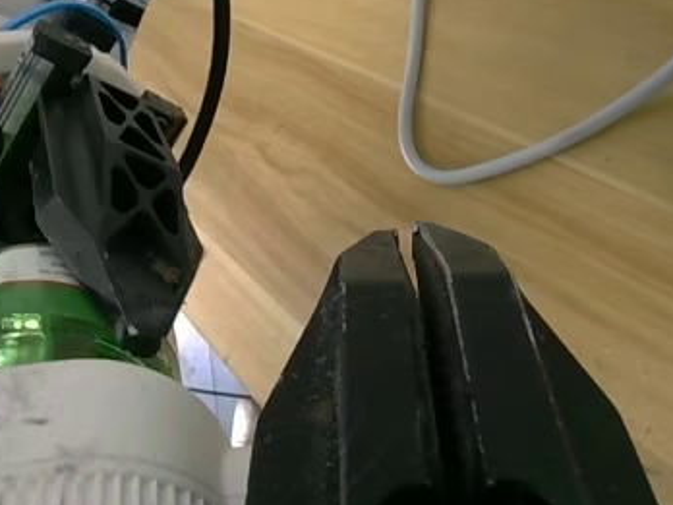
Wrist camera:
Operator: Need to know the nearer one: point 248,157 or point 654,351.
Robot: Point 654,351
Operator: please estimate depth for point 325,198
[cm]
Robot: 45.5 centimetres
Operator: Let me check the distance from point 436,93 to point 654,351. [cm]
Robot: 17.5 centimetres
Operator: What's the camera depth reading for point 436,262 (cm)?
Robot: 8.4 centimetres
Operator: Tell me the distance from the viewpoint to point 167,484. [cm]
Robot: 8.2 centimetres
Operator: How far is point 420,89 from where the picture was taken (cm)?
Robot: 40.6 centimetres
Operator: what depth is point 436,93 at
[cm]
Robot: 39.6 centimetres
Operator: Please give distance of point 325,198 from point 167,484. [cm]
Robot: 37.7 centimetres
